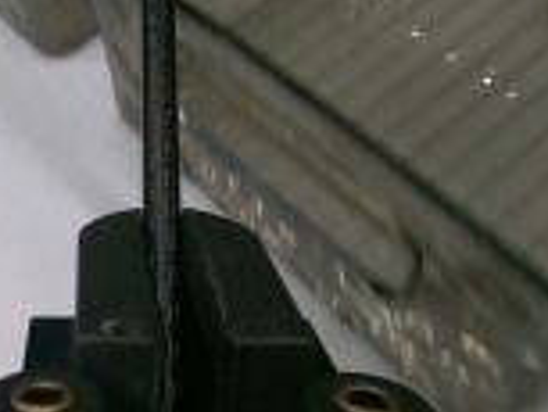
The spot at 141,299 vs the spot at 5,306: is the first one nearer the camera? Yes.
Is the spot at 184,238 nearer to the camera than the spot at 231,69, or the other way round? spot at 184,238
distance from the spot at 5,306 to the spot at 252,270, in centimeters? No need to be exact. Number only. 15
How far is it from the spot at 231,69 over to the spot at 352,116, in centimeters? No need to be exact. Number only. 9
